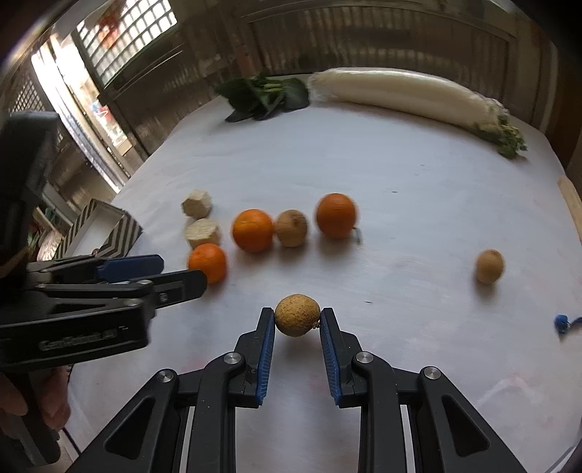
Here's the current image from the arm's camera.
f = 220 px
From this vantage point, how far off is the spot at pixel (263, 191) in centimetres? Answer in a sentence.
In this image, the depth of the spot at pixel (263, 191) is roughly 21.2 centimeters.
Camera distance of the spot at pixel (232, 142) in centimetres? Answer in a sentence.
The range from the camera to the spot at pixel (232, 142) is 28.9 centimeters.
Can you tell if the spot at pixel (431, 235) is closer to the camera than the spot at pixel (175, 404)?
nope
depth from camera for the spot at pixel (204, 322)
I need it in centimetres. Answer in a sentence.
Along the camera's viewing axis, the spot at pixel (204, 322) is 15.4 centimeters out.
